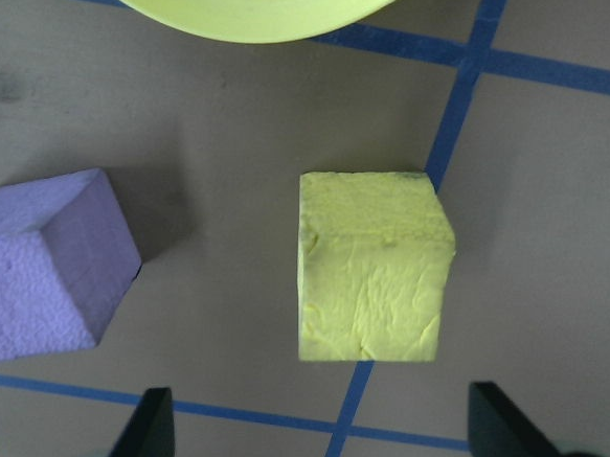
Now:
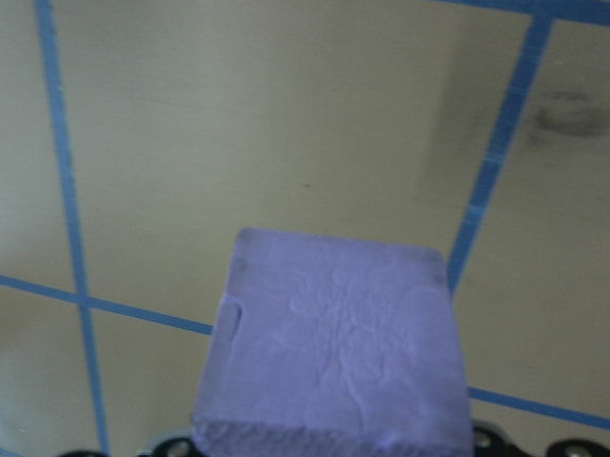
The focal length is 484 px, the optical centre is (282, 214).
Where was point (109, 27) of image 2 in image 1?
out of view
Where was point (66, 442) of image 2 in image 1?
out of view
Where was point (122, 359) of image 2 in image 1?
out of view
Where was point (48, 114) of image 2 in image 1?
out of view
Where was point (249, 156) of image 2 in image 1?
out of view
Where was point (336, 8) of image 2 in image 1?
out of view
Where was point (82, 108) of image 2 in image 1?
out of view
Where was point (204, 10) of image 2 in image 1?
out of view
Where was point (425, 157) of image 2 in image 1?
out of view
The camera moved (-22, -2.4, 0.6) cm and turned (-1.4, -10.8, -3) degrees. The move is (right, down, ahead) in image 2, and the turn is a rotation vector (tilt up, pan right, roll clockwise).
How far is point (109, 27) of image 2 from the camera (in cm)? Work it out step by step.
In image 1: out of view, so can't triangulate
Depth ≈ 24.9 cm
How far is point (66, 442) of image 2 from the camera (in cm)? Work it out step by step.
In image 1: out of view, so can't triangulate
Depth ≈ 46.3 cm
